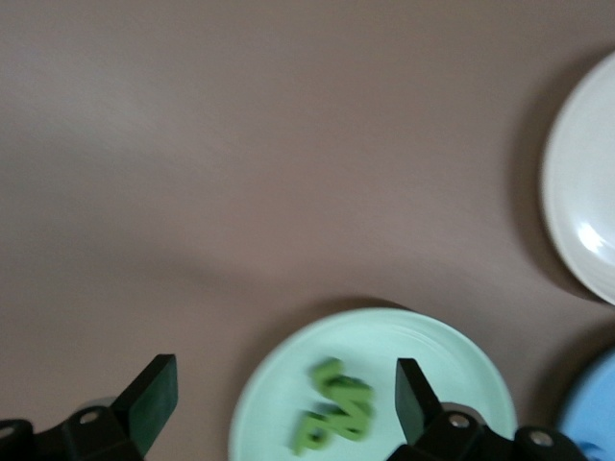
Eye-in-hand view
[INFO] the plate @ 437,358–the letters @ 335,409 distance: 84 millimetres.
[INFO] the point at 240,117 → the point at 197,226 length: 83 millimetres.
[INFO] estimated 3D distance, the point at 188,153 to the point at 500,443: 241 millimetres.
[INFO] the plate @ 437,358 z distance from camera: 272 millimetres.
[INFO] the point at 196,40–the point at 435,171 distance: 194 millimetres.
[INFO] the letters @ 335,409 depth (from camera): 274 millimetres.
